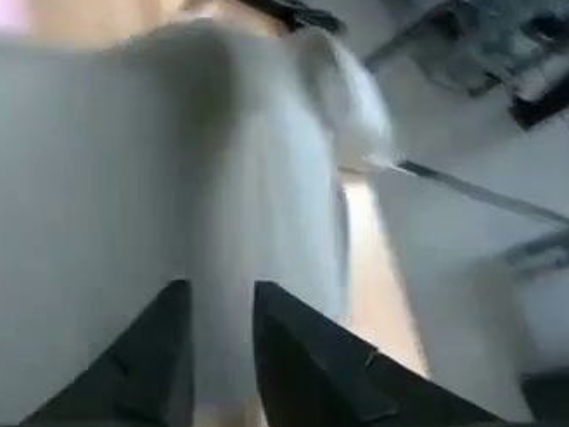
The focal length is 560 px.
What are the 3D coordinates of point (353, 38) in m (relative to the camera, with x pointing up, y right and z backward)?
(0.845, 0.319, -2.811)

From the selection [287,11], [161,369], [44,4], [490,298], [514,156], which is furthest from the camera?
[514,156]

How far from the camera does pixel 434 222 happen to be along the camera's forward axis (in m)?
2.526

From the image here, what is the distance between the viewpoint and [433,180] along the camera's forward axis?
2.702 m

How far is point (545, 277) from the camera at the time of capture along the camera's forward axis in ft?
9.970

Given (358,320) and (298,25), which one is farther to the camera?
(298,25)

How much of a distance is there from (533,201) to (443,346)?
1.561 m

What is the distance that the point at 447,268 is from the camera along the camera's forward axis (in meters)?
2.428

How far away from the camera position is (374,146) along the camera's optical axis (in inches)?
19.46

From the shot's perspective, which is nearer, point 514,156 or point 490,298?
point 490,298

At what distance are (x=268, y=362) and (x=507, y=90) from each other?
412.3cm

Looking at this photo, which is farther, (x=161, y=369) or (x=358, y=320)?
(x=358, y=320)

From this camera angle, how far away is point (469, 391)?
2140 mm

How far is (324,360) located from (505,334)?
265.4 cm

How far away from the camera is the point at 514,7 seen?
3038mm

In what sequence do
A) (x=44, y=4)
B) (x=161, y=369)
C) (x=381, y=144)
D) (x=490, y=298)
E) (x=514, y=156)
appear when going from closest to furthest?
(x=161, y=369) → (x=44, y=4) → (x=381, y=144) → (x=490, y=298) → (x=514, y=156)

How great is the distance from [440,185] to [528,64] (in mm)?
1099

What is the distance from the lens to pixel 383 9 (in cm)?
325.5

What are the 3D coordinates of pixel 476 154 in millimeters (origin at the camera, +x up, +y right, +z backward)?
(307, 969, -3131)

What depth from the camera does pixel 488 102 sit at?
362.1 centimetres

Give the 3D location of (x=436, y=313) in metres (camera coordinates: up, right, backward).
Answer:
(-0.369, 0.545, -2.214)

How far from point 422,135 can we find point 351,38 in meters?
0.572

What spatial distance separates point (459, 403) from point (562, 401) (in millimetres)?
2570
